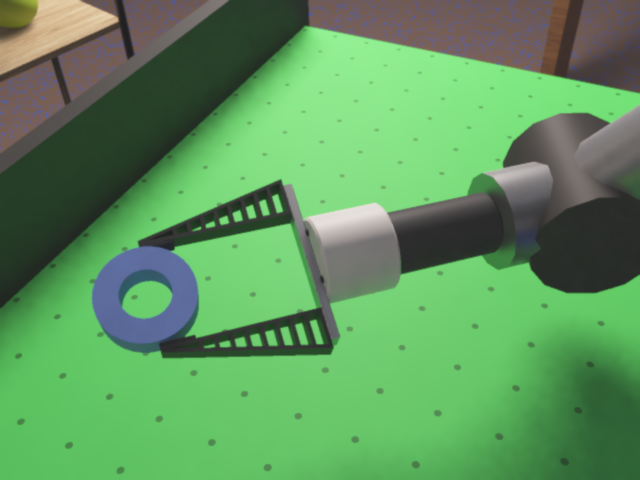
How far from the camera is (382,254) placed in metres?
0.45

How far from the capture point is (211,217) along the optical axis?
471mm

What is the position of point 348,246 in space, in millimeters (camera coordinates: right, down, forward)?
(18, 4, 441)

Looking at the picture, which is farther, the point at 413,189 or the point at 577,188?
the point at 413,189

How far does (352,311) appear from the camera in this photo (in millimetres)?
586

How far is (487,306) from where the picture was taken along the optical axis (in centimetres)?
58.6

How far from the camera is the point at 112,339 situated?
1.412 feet

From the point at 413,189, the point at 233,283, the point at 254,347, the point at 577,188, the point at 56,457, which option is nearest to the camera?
the point at 254,347

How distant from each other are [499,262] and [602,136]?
0.349 feet

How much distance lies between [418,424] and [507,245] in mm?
142

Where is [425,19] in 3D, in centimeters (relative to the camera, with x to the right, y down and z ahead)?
(41.0, -85.7, 276.6)

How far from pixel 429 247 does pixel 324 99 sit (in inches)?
16.07

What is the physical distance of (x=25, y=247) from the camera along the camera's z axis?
60.4 cm

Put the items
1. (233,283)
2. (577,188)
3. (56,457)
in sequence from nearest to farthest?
(577,188) < (56,457) < (233,283)

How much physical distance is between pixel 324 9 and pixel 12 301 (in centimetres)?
246.8

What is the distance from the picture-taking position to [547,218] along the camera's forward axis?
1.512 ft

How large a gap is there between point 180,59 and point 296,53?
0.22 meters

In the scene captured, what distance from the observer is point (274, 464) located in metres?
0.49

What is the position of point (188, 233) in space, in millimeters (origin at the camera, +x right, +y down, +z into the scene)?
(-84, -4, 456)

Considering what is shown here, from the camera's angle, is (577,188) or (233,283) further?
(233,283)

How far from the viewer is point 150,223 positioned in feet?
2.21

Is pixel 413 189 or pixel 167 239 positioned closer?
pixel 167 239

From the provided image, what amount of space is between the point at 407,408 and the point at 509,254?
5.31 inches
